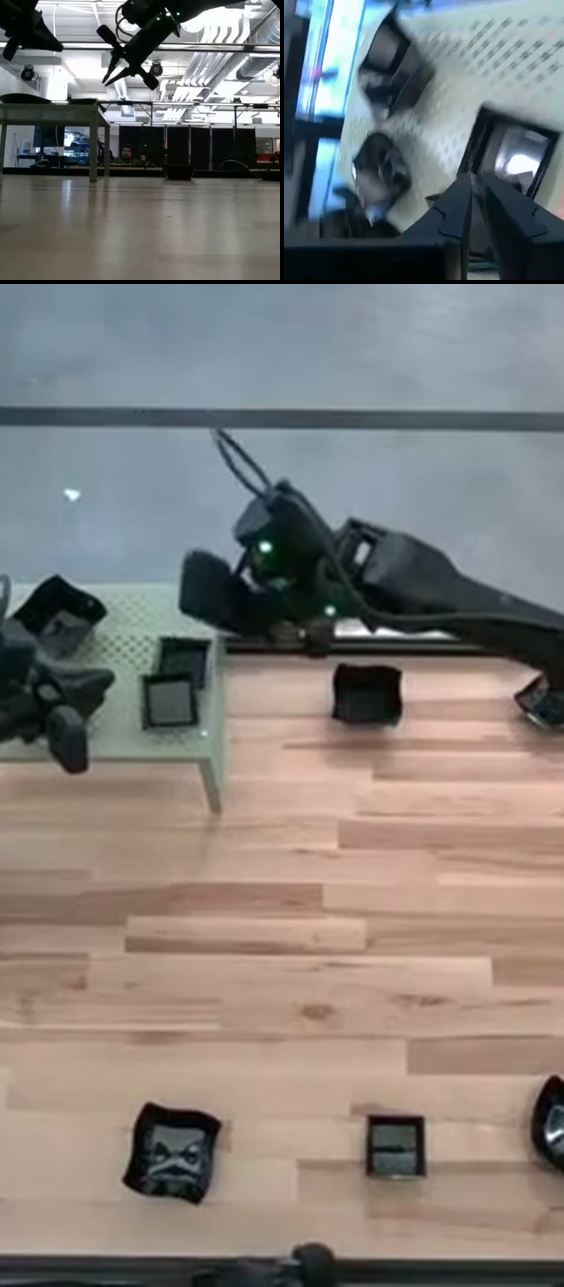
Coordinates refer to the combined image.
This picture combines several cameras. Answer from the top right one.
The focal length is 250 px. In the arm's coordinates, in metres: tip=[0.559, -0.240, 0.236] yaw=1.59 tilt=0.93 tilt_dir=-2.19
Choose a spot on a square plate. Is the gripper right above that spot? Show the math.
Square plate: at (509, 155)
Where the gripper would land: (558, 182)
Offset right in the picture ~ -0.028 m
Offset up in the picture ~ 0.017 m
Picture right, in the arm's axes = (cos(yaw), sin(yaw)) = (cos(1.59), sin(1.59)) = (-0.019, 1.000)
Picture up, in the arm's axes = (-sin(yaw), cos(yaw)) = (-1.000, -0.019)
Move = offset right * picture right + offset up * picture up = -0.028 * (-0.019, 1.000) + 0.017 * (-1.000, -0.019) = (-0.016, -0.028) m
Target = tip + move = (0.559, -0.240) + (-0.016, -0.028) = (0.543, -0.268) m
Distance to move = sqrt((-0.016)**2 + (-0.028)**2) = 0.032 m
Lined up (within 0.02 m)? 0.032 >= 0.02, so no
